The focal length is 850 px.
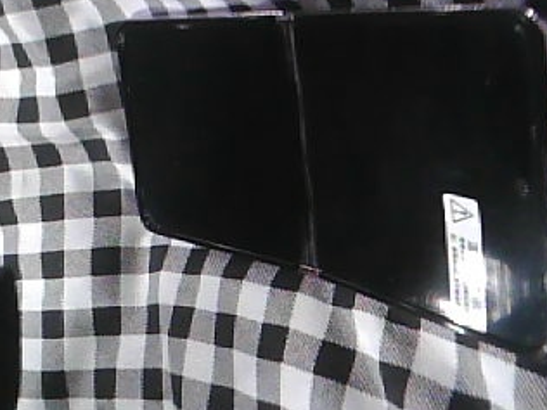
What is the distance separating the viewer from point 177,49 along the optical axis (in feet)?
0.863

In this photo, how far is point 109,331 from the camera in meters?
0.324

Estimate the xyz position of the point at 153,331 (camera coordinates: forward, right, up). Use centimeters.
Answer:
(31.3, -4.2, -4.4)

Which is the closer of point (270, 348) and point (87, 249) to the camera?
point (270, 348)

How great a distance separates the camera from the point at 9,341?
122 millimetres

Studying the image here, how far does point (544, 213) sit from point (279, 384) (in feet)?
0.346

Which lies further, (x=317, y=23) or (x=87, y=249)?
(x=87, y=249)

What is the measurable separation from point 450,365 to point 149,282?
0.451ft

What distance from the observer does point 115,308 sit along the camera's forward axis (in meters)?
0.323

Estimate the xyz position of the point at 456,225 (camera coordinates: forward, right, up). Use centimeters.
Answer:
(19.7, 4.2, -0.5)

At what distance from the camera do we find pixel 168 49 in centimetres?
26.6

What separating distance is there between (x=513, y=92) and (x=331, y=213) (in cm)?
7.1

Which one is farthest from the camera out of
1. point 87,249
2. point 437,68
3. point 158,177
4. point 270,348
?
point 87,249

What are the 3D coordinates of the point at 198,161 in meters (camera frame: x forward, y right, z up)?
(0.272, -0.024, 0.014)

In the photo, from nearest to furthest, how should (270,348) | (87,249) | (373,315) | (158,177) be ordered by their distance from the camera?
(373,315) → (270,348) → (158,177) → (87,249)

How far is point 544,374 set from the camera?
190mm

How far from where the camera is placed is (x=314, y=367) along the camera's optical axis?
246 mm

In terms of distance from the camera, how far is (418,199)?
8.00 inches

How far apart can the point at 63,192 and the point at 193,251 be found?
0.067 meters

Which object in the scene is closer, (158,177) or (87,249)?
(158,177)

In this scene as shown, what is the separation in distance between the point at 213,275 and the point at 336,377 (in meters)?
0.063

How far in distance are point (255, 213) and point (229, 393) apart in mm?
57

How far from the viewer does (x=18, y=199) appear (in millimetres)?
339
